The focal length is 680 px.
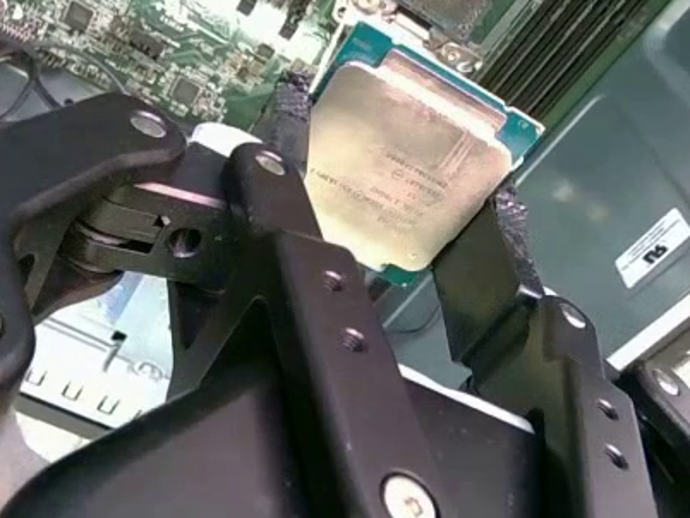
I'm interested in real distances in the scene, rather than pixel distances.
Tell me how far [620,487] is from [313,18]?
0.264 m

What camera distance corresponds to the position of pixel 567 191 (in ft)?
1.004

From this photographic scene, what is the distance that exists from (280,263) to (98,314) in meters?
0.254

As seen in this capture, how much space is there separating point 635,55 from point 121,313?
26.2 centimetres

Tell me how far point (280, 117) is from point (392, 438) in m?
0.076

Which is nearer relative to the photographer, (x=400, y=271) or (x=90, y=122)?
(x=90, y=122)

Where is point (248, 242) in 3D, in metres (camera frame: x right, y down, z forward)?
(-0.014, -0.002, 0.095)

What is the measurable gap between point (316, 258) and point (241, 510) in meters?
0.035

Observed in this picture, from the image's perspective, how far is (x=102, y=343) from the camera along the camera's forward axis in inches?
12.67

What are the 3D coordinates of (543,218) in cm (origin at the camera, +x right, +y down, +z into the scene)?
(9.1, -1.9, 31.3)

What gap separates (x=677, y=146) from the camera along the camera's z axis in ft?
0.839

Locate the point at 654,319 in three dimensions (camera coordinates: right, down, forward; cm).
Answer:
(9.7, 1.9, 21.6)

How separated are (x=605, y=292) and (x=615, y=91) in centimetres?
10.7

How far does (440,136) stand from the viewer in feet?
0.445

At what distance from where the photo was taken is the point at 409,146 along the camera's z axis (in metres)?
0.138

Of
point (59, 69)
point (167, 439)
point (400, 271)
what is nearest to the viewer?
point (167, 439)

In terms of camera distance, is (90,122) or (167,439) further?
(90,122)

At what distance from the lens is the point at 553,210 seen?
1.015 ft

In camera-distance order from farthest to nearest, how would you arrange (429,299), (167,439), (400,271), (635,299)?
(429,299)
(635,299)
(400,271)
(167,439)

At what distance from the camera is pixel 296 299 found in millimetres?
80

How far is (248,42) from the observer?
0.312m

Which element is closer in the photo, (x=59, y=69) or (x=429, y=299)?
(x=59, y=69)

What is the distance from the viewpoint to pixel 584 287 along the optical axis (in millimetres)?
266
